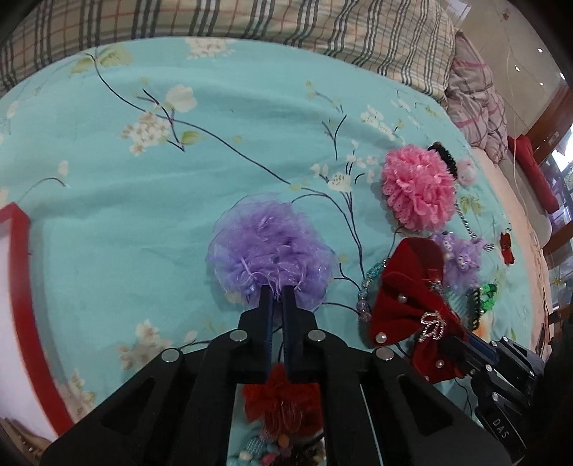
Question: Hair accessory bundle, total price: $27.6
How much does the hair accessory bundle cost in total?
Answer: The hair accessory bundle costs $27.6 in total.

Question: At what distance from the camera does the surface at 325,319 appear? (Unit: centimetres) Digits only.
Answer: 14.4

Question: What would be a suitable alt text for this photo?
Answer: A black gripper reaches toward a fluffy accessory on a floral cloth scattered with colourful items.

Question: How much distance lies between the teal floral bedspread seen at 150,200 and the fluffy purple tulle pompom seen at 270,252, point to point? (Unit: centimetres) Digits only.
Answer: 9.8

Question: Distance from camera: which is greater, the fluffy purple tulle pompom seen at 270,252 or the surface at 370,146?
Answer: surface at 370,146

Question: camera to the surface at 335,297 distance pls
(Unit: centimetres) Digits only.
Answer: 15.1

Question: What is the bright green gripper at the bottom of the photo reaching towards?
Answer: The gripper is black, not bright green, and it is reaching towards a fluffy purple item.

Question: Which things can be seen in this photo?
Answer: Floral cloth, purple and pink fluffy items, red fabric accessories, beads, plaid fabric, black gripper

